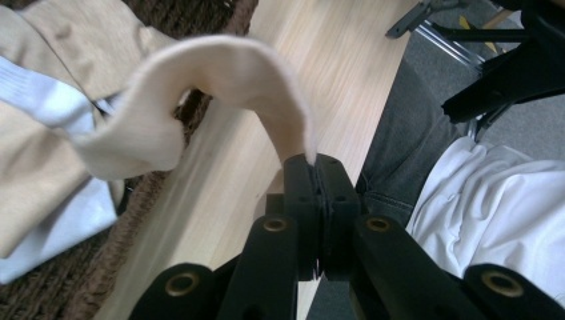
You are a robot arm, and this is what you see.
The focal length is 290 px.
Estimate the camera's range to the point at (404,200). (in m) 0.399m
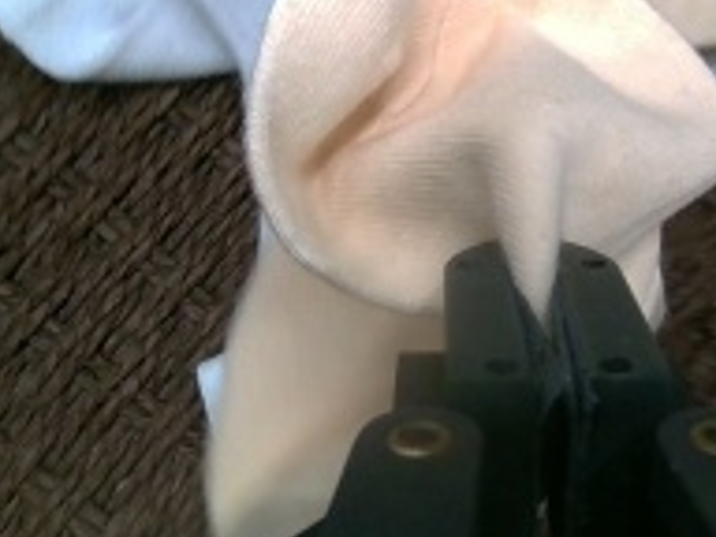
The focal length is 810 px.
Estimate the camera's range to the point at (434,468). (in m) 0.068m
